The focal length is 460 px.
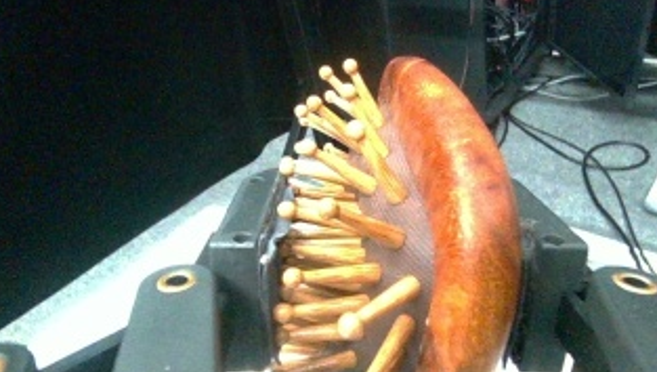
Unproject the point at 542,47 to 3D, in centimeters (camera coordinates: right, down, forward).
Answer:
(83.6, -54.2, 176.4)

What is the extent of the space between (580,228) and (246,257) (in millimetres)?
1293

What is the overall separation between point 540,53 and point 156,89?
142.8 cm

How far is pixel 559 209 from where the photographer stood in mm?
1247

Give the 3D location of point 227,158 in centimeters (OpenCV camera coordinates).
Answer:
(-30.3, -8.2, 137.5)

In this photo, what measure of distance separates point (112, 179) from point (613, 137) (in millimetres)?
1466

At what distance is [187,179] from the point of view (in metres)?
1.290

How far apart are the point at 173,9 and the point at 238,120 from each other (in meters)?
0.367

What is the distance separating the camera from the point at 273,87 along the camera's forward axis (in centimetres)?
142.1

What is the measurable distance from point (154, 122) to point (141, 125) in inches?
1.33

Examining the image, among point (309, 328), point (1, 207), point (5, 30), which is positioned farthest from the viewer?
point (1, 207)

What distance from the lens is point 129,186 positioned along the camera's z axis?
116.0cm

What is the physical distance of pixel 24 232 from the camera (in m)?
1.006

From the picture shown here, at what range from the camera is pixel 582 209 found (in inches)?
48.29

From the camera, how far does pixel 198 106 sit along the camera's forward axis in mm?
1241

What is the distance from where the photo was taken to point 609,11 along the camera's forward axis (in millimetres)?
1379

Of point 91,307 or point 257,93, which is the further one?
point 257,93

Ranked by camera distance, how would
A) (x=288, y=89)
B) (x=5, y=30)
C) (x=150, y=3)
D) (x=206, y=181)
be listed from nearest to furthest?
(x=5, y=30)
(x=150, y=3)
(x=206, y=181)
(x=288, y=89)

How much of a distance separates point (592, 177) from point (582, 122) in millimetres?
287

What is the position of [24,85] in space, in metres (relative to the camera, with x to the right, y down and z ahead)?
(-0.618, -0.205, 0.920)

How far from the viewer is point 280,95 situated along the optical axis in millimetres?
1454

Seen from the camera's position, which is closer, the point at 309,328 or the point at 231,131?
the point at 309,328

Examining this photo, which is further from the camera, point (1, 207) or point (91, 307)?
point (1, 207)
